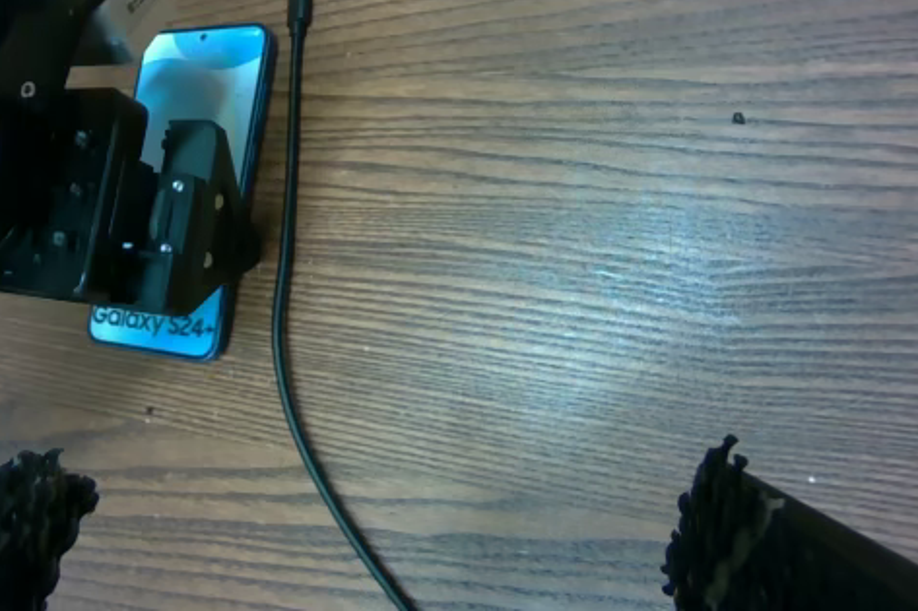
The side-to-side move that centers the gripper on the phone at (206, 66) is 8.6 centimetres to the left.
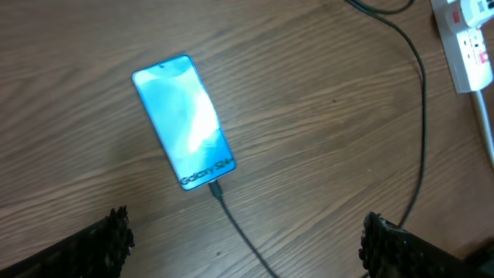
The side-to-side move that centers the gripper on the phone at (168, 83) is 9.5 centimetres to the left.
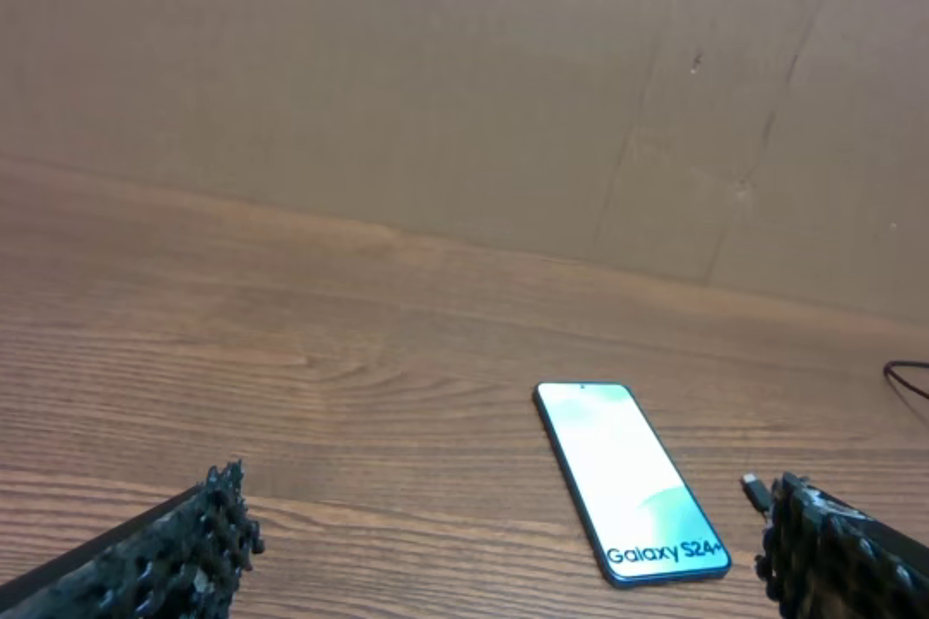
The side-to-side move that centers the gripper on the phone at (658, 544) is 8.0 centimetres to the right.
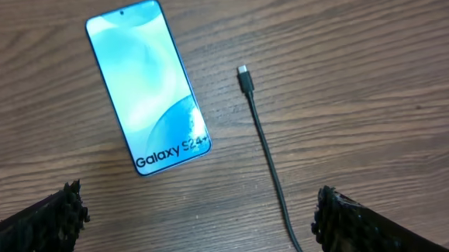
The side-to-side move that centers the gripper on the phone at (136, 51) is 6.1 centimetres to the left.
